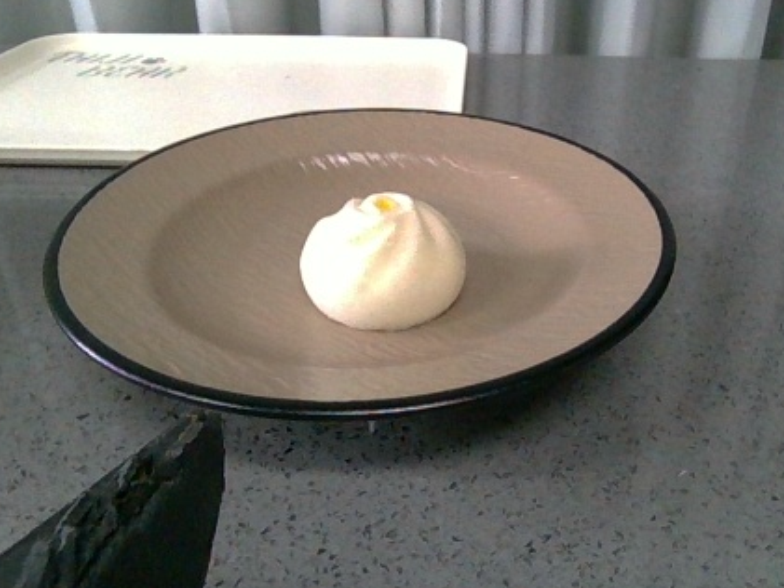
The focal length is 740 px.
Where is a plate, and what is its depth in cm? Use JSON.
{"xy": [172, 263], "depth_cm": 28.4}
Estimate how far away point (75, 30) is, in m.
0.71
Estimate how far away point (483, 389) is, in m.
0.20
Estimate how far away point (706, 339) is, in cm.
29.5
